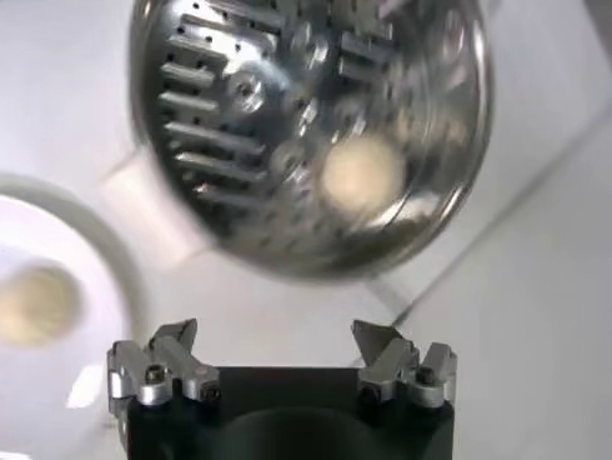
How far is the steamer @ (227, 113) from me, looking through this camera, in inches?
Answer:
about 14 inches
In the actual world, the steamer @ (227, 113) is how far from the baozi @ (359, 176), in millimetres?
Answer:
about 124 millimetres
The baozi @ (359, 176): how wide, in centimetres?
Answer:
about 7 centimetres
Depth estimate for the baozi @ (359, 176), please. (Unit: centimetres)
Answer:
about 35 centimetres
